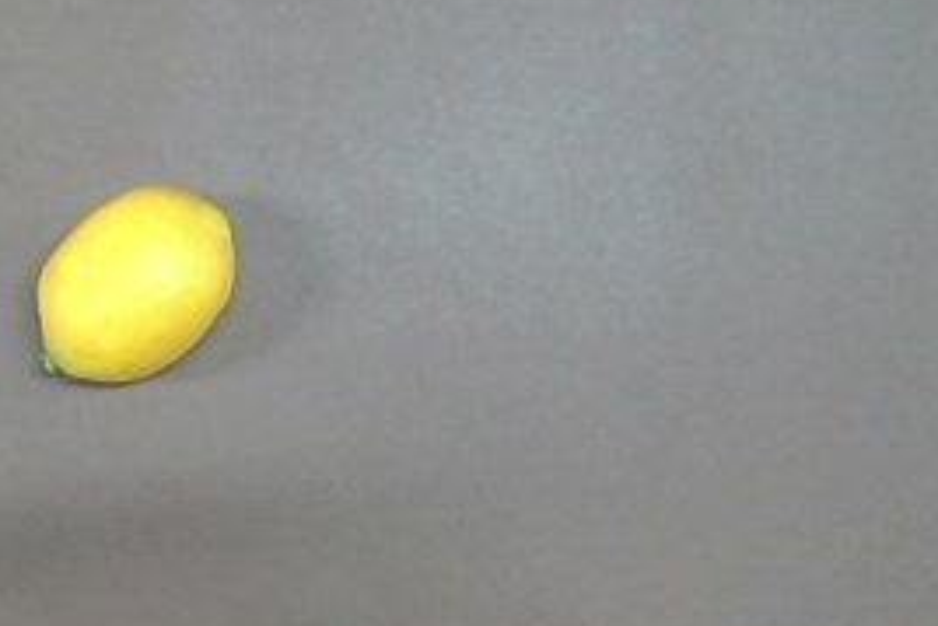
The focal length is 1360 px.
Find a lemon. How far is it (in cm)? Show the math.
Position in the image: (138, 285)
Opposite edges: (40, 285), (232, 285)
Span in pixels = 232 - 40 = 192 px
Real span ≈ 7.2 cm
Distance = focal length × real span / span in pixels = 1360 × 7.2 / 192 = 51.0 cm
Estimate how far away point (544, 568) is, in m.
0.574
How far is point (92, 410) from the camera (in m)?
0.567
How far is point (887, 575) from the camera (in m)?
0.572
